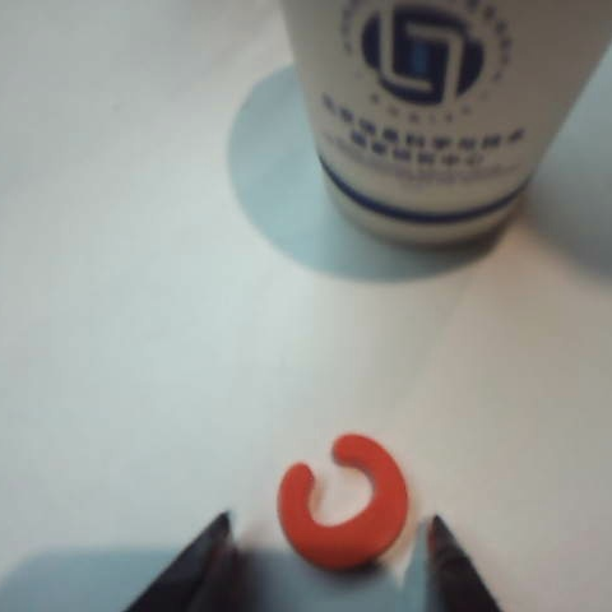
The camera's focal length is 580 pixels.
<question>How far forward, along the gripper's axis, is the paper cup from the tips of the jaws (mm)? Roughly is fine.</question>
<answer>29</answer>
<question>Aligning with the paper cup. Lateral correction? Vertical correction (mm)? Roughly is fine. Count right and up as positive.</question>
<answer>+17, +64</answer>
